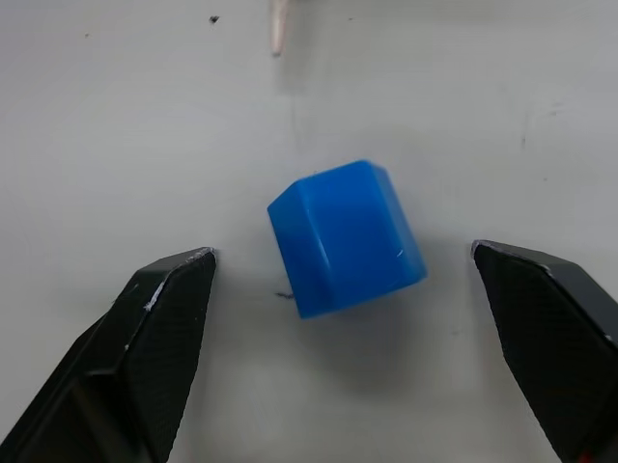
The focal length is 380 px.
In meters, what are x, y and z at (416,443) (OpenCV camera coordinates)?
(0.026, 0.052, 0.090)

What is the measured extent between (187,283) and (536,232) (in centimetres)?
9.0

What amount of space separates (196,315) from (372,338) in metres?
0.04

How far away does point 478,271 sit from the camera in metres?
0.10

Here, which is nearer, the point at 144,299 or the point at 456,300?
the point at 144,299

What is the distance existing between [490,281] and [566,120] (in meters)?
0.06

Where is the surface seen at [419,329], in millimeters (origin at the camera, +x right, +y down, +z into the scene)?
(28, 26, 96)

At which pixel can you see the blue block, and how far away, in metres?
(346, 237), 0.081 metres

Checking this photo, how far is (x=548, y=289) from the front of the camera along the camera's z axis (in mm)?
70

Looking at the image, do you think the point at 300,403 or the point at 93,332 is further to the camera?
the point at 300,403

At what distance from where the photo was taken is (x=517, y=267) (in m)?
0.08

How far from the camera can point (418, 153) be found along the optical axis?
10.6 cm

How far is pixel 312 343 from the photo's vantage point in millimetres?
96

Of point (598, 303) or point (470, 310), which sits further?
point (470, 310)

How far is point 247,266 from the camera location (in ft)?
0.33

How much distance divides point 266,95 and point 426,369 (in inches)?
3.38

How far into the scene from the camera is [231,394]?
0.09 metres

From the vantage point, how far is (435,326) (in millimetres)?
96
